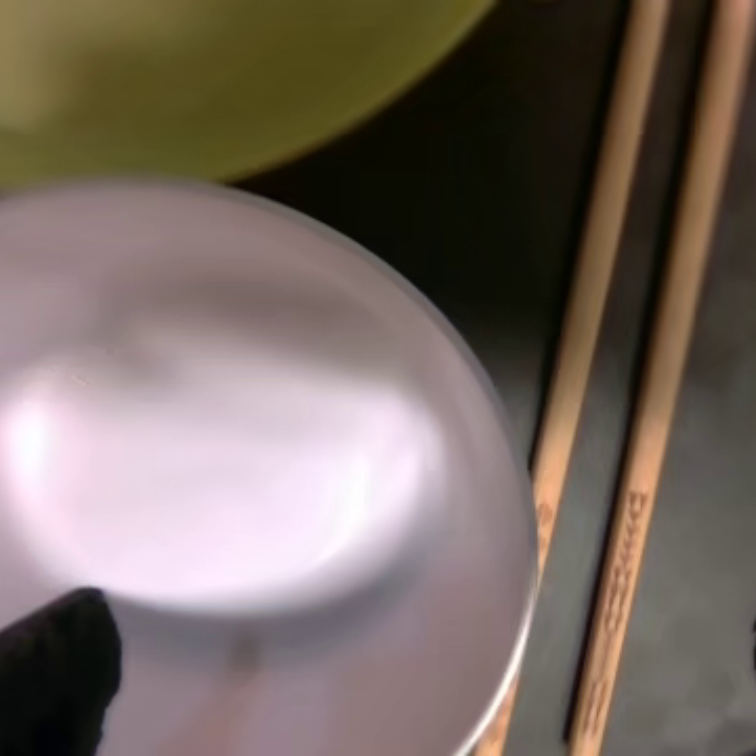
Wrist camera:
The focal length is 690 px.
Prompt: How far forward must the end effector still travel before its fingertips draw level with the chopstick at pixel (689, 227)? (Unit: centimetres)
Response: 7.1

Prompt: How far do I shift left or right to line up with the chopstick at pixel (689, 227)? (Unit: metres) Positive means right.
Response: 0.055

